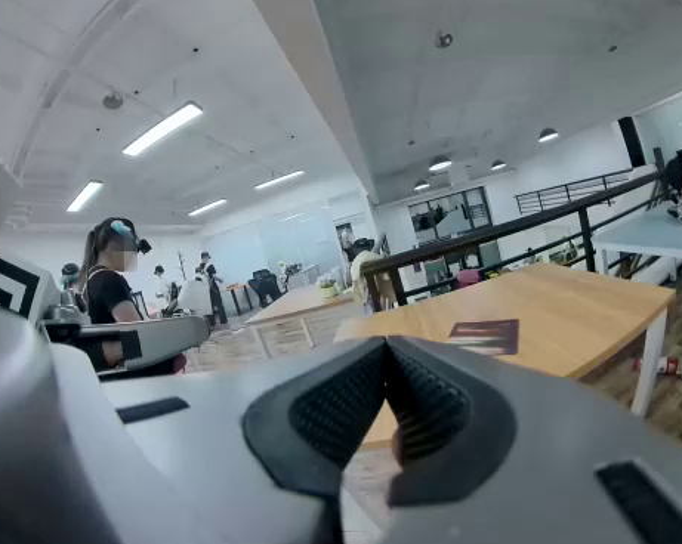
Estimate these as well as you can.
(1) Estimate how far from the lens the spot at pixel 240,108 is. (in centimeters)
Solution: About 312 centimeters.
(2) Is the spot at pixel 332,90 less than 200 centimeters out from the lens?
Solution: Yes.
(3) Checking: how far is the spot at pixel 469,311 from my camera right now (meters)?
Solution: About 0.84 meters.
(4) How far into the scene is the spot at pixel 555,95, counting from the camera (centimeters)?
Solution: About 269 centimeters.
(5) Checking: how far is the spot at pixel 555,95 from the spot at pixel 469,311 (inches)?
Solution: About 256 inches.
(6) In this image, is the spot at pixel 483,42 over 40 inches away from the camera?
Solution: Yes.
